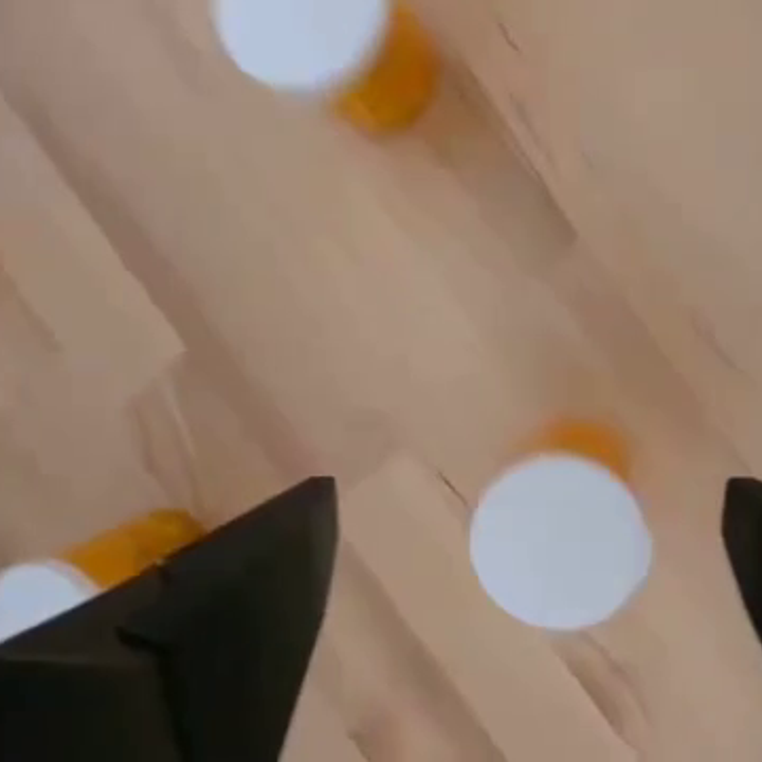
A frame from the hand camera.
1. Does the TCP fall short of the white cap located at (559, 540) after 90 millimeters along its heading?
no
2. What's the depth of the bottle located at (339, 53) in this frame?
around 166 millimeters
3. In this wrist-cam shot, is the white cap located at (559, 540) right of the fingers?
yes
